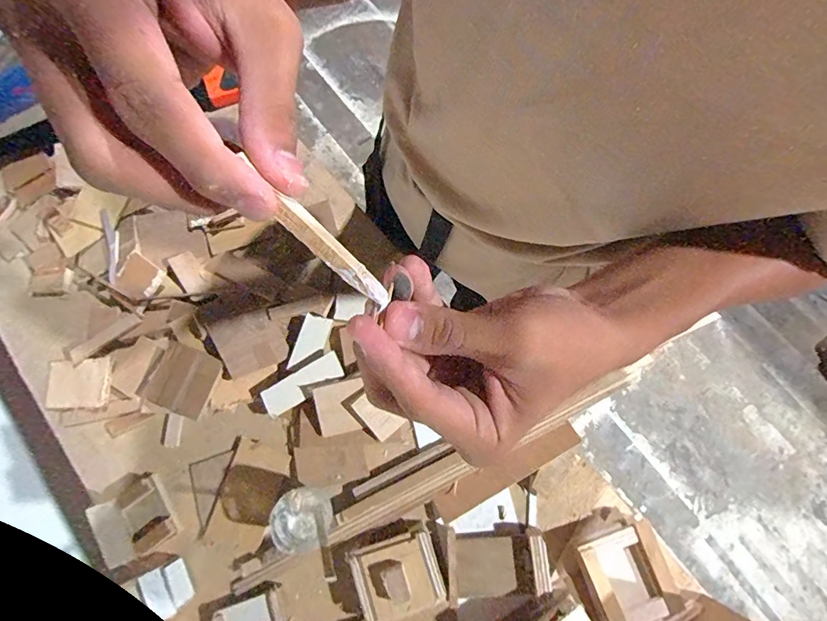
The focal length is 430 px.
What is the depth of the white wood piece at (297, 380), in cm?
56.7
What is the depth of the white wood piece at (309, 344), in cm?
59.0
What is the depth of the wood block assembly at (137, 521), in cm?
52.6
